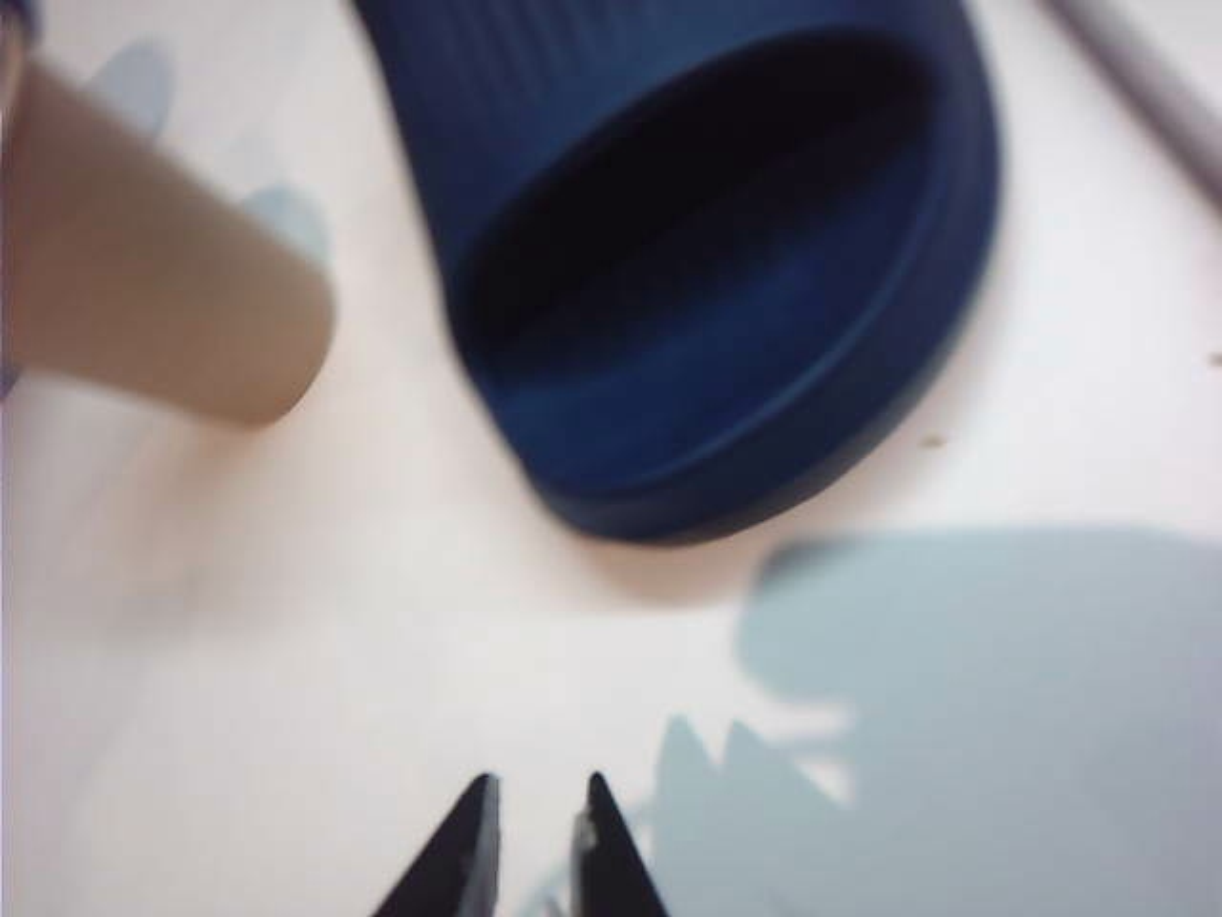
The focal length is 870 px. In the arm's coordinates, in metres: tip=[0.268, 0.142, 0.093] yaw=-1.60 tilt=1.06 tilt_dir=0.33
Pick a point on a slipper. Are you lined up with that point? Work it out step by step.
Slipper: pixel (711, 211)
Spot straight below the gripper: (776, 809)
Error right in the picture ≈ 0.003 m
Error up in the picture ≈ 0.104 m
Picture right, in the arm's axes = (cos(yaw), sin(yaw)) = (cos(-1.60), sin(-1.60)) = (-0.029, -1.000)
Picture up, in the arm's axes = (-sin(yaw), cos(yaw)) = (1.000, -0.029)
Move = error right × picture right + error up × picture up = 0.003 × (-0.029, -1.000) + 0.104 × (1.000, -0.029) = (0.104, -0.006) m
Target = tip + move = (0.268, 0.142) + (0.104, -0.006) = (0.372, 0.136) m
Distance to move = √(0.104² + (-0.006)²) = 0.104 m
Lined up (within 0.02 m)? 0.104 ≥ 0.02, so no
